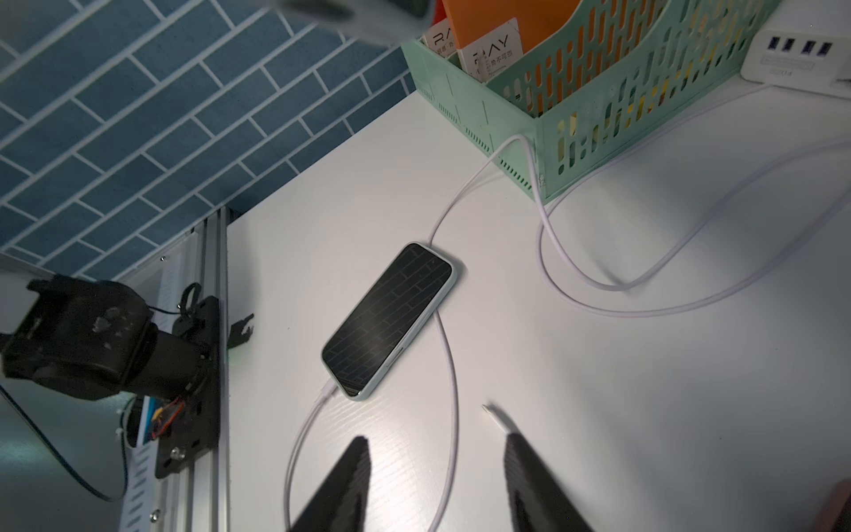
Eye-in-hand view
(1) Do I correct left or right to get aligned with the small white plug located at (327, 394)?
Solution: Going by the photo, left.
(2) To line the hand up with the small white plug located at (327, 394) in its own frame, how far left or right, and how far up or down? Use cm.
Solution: It's 9.8 cm to the left and 13.3 cm down.
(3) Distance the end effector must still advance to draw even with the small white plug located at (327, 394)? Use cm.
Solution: Approx. 14.3 cm.
